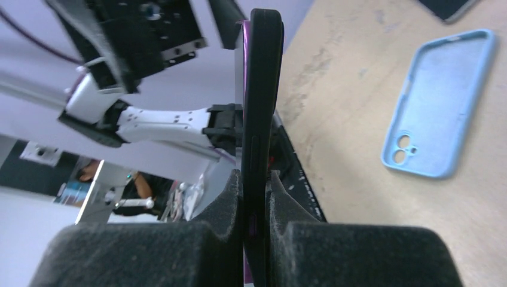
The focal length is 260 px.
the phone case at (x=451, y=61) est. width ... 80 millimetres
